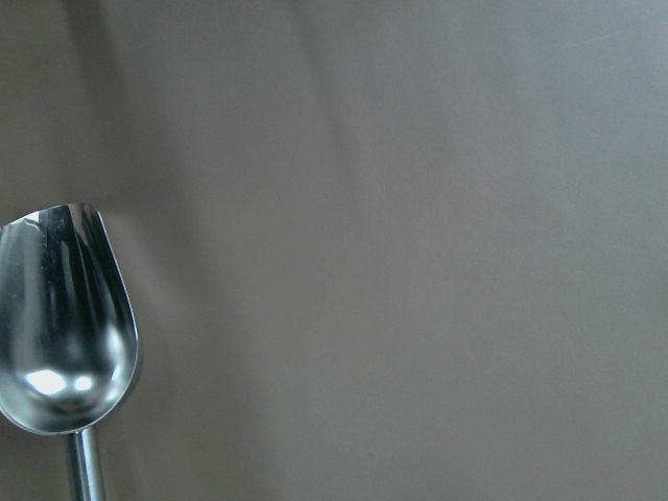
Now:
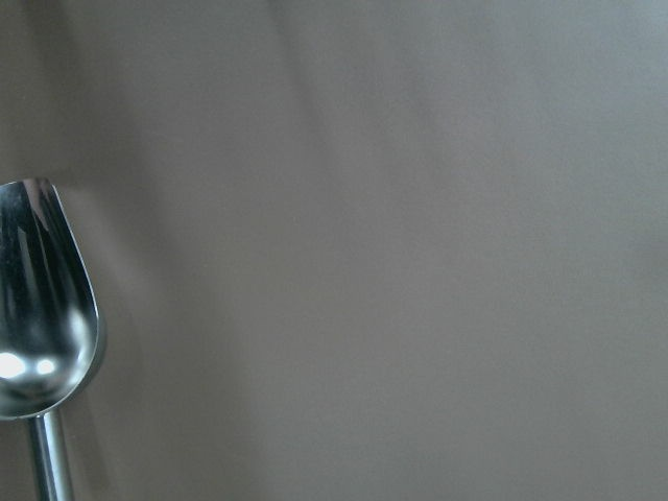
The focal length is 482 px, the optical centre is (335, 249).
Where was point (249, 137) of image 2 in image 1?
[283, 166]
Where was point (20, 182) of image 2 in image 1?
[64, 206]
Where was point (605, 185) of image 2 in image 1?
[624, 219]
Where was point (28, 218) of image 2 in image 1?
[71, 240]
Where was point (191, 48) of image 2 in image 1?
[230, 82]
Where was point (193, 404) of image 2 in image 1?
[221, 423]
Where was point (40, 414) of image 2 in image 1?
[79, 431]
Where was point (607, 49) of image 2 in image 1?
[627, 89]
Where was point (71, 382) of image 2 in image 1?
[107, 399]
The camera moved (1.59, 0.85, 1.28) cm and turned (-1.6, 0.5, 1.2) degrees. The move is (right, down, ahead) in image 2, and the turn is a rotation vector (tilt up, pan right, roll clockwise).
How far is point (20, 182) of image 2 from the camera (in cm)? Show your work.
Same point in image 1: (64, 206)
Lens distortion: small
Without the rotation = (64, 206) rotated by (1.6, -0.5, -1.2) degrees = (57, 198)
Shift in x = 57 - 20 = 37 px
Pixels from centre = 57 - 335 = -278 px
Depth = (focal length × move right - pixels from centre × move ahead) / shift = (482 × 1.59 - (-278) × 1.28) / 37 = (766.38 - (-355.84)) / 37 = 1122.22 / 37 = 30.3 cm
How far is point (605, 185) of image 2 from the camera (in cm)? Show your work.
Same point in image 1: (624, 219)
Lens distortion: small
Without the rotation = (624, 219) rotated by (1.6, -0.5, -1.2) degrees = (618, 200)
Shift in y = 200 - 185 = 15 px
Pixels from centre = 200 - 249 = -49 px
Depth = (focal length × move down - pixels from centre × move ahead) / shift = (482 × 0.85 - (-49) × 1.28) / 15 = (409.7 - (-62.72)) / 15 = 472.42 / 15 = 31.5 cm
